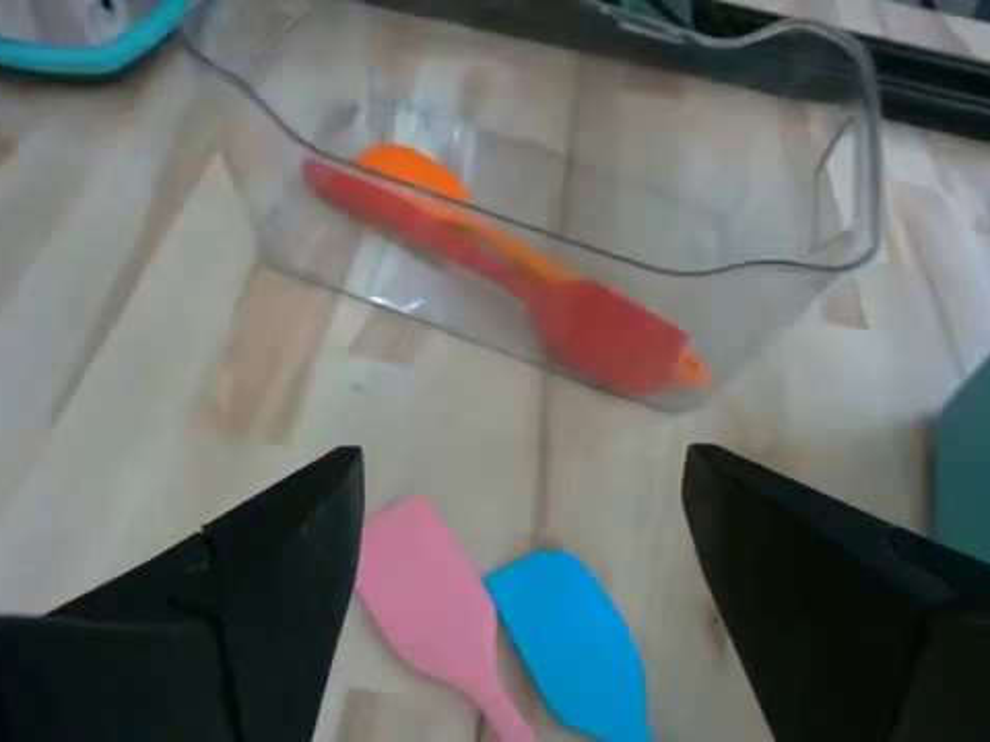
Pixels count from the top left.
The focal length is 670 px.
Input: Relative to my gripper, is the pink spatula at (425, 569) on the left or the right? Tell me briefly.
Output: The pink spatula at (425, 569)? left.
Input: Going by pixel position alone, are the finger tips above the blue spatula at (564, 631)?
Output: Yes.
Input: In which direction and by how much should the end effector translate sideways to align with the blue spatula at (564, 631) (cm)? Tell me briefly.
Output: 2 cm right, more or less.
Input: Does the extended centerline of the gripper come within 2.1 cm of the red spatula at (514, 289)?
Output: Yes.
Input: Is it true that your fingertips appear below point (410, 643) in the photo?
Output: No.
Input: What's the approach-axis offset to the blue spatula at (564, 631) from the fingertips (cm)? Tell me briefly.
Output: It's 9 cm.
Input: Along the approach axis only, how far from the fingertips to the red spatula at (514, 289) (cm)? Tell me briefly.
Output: Still 16 cm.
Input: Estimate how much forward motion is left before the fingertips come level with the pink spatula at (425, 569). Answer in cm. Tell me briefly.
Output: I'd say 10 cm.
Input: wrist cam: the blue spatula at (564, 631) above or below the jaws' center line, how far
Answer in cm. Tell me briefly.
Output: It's 11 cm down.
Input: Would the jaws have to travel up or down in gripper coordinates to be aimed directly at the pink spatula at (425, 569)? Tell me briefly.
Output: Go down.
